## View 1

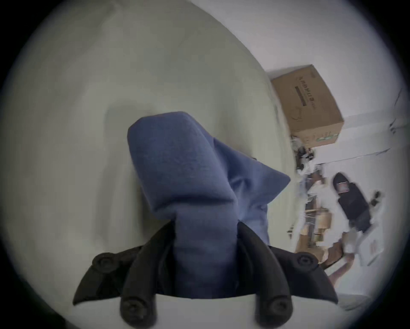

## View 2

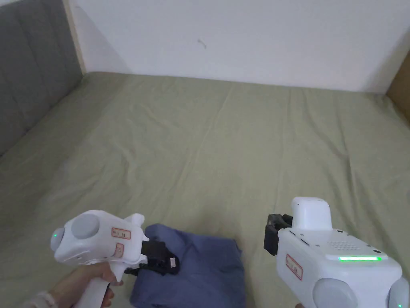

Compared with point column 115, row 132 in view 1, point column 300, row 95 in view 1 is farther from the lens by 60 cm.
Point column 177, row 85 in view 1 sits 12 cm from the camera.
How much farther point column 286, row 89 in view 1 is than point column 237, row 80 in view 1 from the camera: 52 cm.
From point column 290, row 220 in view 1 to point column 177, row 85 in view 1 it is 70 cm.
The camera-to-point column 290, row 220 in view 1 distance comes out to 48 cm.
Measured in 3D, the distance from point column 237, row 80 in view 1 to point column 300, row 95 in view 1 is 90 cm.
